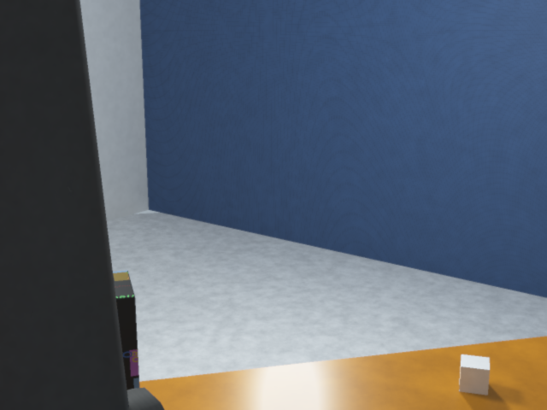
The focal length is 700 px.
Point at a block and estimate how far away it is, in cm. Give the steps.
Pixel: (474, 374)
Edge pixels: (473, 392), (476, 356)
Apparent size = √((476 − 473)² + (392 − 356)²) = 36 px
Real size ≈ 4.1 cm
Distance = focal length × real size ÷ apparent size = 700 × 4.1 ÷ 36 = 79.7 cm
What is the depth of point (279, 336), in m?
3.100
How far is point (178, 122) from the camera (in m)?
4.904
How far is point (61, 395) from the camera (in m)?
0.324
